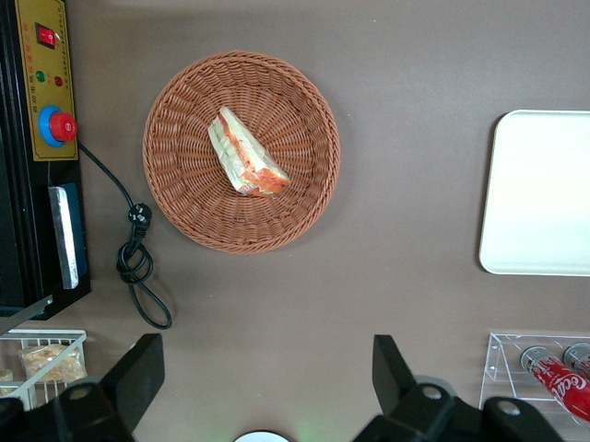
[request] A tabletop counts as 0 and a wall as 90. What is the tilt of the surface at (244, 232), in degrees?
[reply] 54 deg
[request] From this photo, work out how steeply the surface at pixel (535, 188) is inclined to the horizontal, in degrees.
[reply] 1 deg
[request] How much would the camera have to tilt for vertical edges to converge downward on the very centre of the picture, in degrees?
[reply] 11 deg
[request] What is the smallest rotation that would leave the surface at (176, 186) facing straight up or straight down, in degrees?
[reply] 55 deg
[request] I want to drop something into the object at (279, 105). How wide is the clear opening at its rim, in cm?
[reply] 27.0 cm
